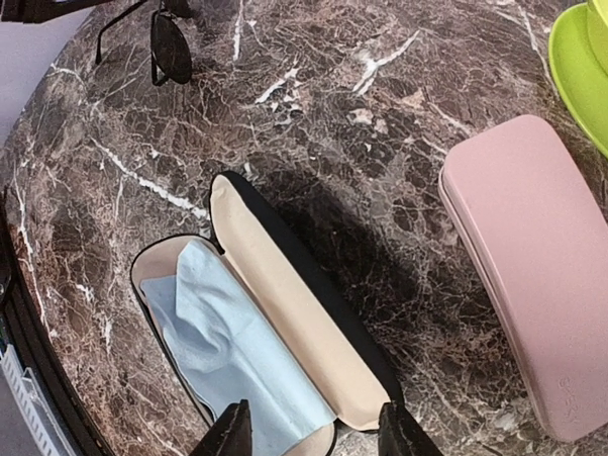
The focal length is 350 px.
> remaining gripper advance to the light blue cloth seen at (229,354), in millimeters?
77 mm from the fingertips.
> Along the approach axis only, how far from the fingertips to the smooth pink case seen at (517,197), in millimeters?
I'd say 79 mm.
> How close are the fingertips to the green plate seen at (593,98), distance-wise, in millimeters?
238 mm away.
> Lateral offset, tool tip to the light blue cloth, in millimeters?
Roughly 48 mm to the left.
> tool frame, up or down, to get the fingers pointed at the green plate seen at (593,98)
To aim directly at the green plate seen at (593,98), the end effector must shift, in its own frame, up.
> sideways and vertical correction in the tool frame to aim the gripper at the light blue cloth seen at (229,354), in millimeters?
The sideways and vertical offset from the gripper's axis to the light blue cloth seen at (229,354) is 48 mm to the left and 48 mm down.
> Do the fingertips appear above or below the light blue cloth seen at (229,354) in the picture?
The fingertips appear below the light blue cloth seen at (229,354) in the picture.
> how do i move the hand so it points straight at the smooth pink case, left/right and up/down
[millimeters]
Move 97 mm to the right and 44 mm up.
